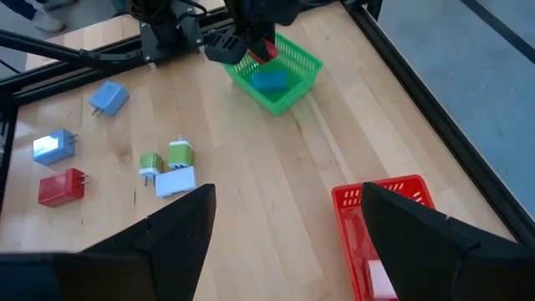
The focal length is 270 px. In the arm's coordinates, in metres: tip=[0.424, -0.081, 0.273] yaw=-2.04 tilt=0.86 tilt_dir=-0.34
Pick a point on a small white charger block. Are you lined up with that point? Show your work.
Small white charger block: at (175, 182)
Where the gripper would land, going straight down: (306, 265)
Error right in the image ≈ -0.193 m
Error up in the image ≈ 0.118 m
Image right, in the arm's axes = (cos(yaw), sin(yaw)) = (cos(-2.04), sin(-2.04)) = (-0.452, -0.892)
Image up, in the arm's axes = (-sin(yaw), cos(yaw)) = (0.892, -0.452)
Move = error right * image right + error up * image up = -0.193 * (-0.452, -0.892) + 0.118 * (0.892, -0.452) = (0.192, 0.119) m
Target = tip + move = (0.424, -0.081) + (0.192, 0.119) = (0.616, 0.038) m
Distance to move = sqrt(0.192^2 + 0.119^2) = 0.226 m
Lined up (within 0.02 m)? 0.226 >= 0.02, so no
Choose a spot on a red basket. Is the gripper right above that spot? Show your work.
Red basket: at (407, 185)
Where the gripper would land, going straight down: (306, 265)
Error right in the image ≈ 0.133 m
Error up in the image ≈ 0.089 m
Image right, in the arm's axes = (cos(yaw), sin(yaw)) = (cos(-2.04), sin(-2.04)) = (-0.452, -0.892)
Image up, in the arm's axes = (-sin(yaw), cos(yaw)) = (0.892, -0.452)
Move = error right * image right + error up * image up = 0.133 * (-0.452, -0.892) + 0.089 * (0.892, -0.452) = (0.019, -0.159) m
Target = tip + move = (0.424, -0.081) + (0.019, -0.159) = (0.443, -0.240) m
Distance to move = sqrt(0.019^2 + (-0.159)^2) = 0.160 m
Lined up (within 0.02 m)? 0.160 >= 0.02, so no
